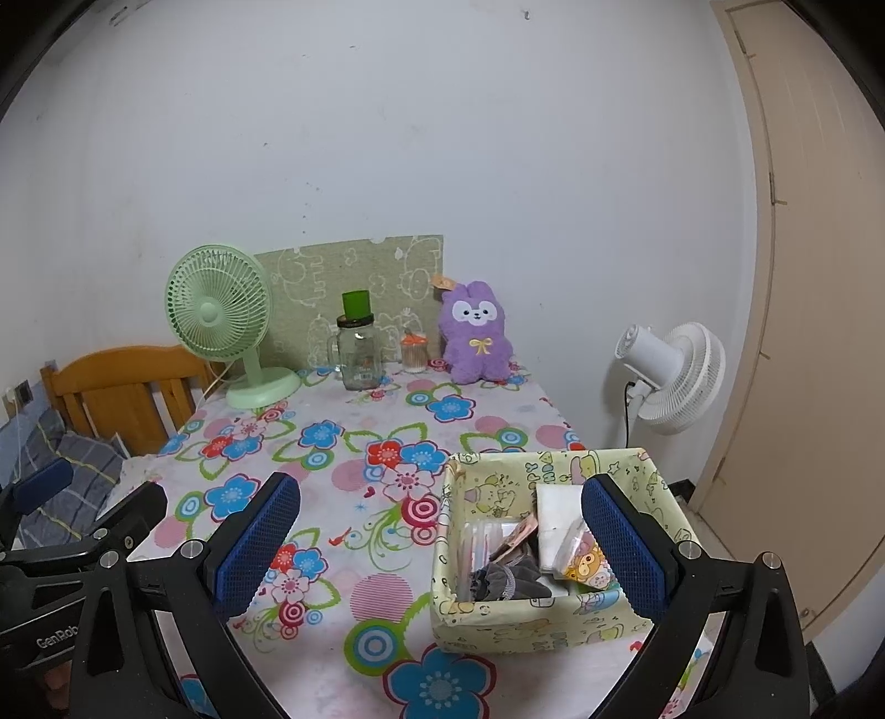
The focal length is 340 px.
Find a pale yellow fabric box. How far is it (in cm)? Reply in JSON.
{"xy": [553, 614], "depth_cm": 15.8}
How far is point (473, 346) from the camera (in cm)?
64.9
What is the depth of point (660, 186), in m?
0.659
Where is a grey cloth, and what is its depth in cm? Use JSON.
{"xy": [506, 581], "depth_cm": 20.7}
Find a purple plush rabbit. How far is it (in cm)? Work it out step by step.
Location: (477, 335)
Edge pixels: (443, 337), (504, 330)
Size in the image = √((504 − 443)² + (337 − 330)²) = 61 px
Real size ≈ 12.5 cm
Depth = focal length × real size / size in the image = 340 × 12.5 / 61 = 69.7 cm
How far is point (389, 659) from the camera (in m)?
0.204
